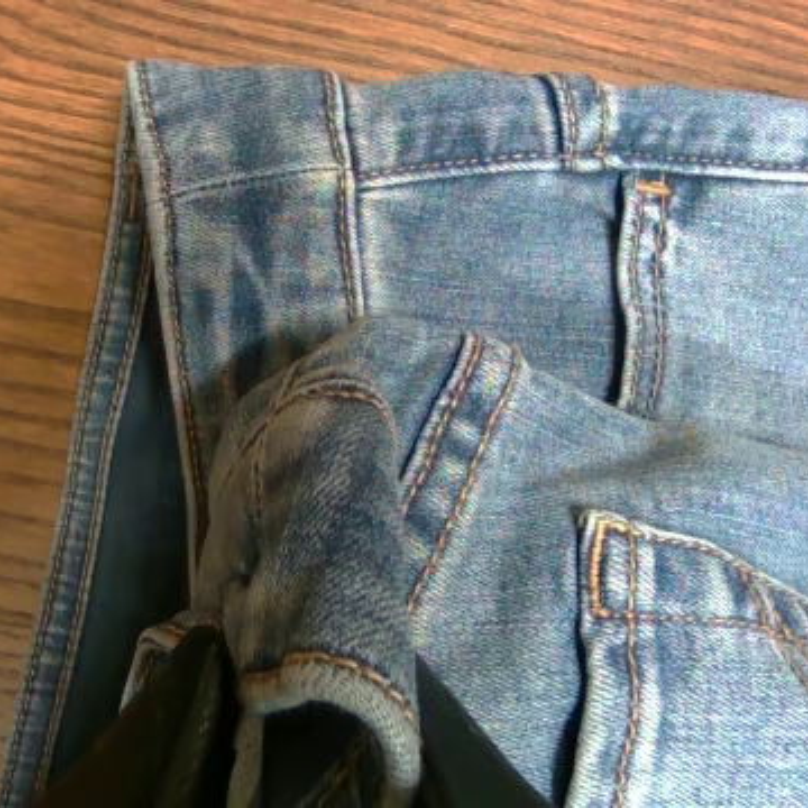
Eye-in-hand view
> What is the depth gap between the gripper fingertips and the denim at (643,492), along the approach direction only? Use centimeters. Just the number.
5.4
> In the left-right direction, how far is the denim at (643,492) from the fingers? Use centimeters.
right by 7.0
